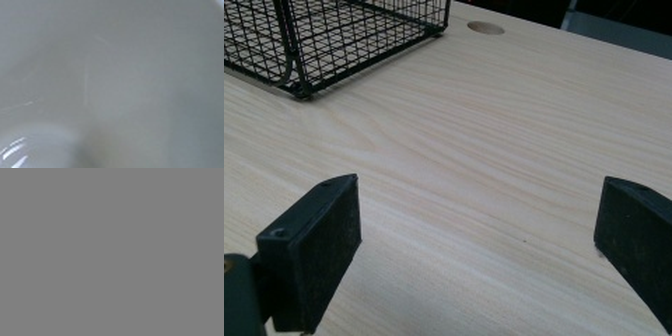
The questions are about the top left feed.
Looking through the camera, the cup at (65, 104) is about 11.5 centimetres away.
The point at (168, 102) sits 8.6 centimetres from the camera.
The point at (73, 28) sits 8.9 centimetres from the camera.
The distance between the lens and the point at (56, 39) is 9.3 centimetres.
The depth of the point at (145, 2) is 7.8 centimetres.
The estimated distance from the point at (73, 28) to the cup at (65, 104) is 3.3 centimetres.
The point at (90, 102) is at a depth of 10.9 centimetres.
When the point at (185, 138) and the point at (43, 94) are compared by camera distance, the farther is the point at (43, 94).
